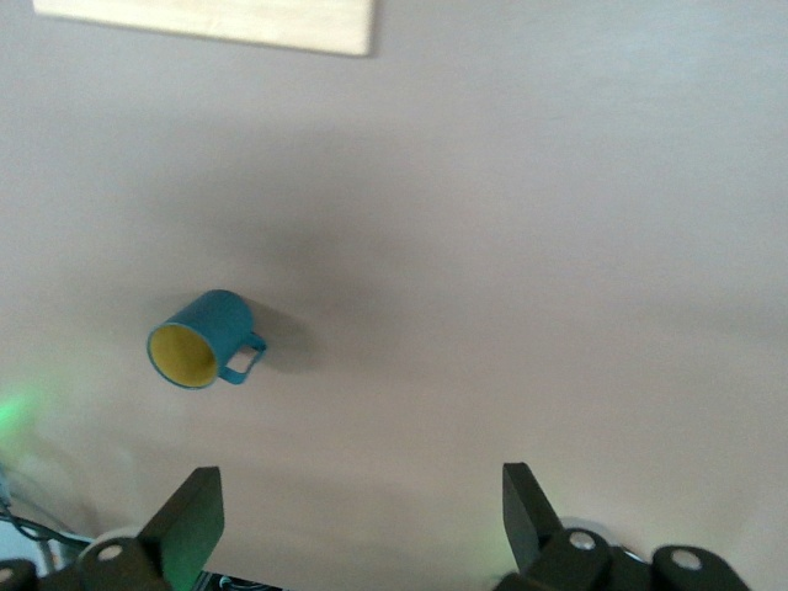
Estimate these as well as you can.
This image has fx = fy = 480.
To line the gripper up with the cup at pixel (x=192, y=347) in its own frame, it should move 0.211 meters to the left and 0.037 meters down.
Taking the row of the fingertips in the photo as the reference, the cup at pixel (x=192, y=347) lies above it.
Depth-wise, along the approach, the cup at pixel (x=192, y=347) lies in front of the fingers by 0.359 meters.
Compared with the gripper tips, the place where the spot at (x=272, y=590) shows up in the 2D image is lower.
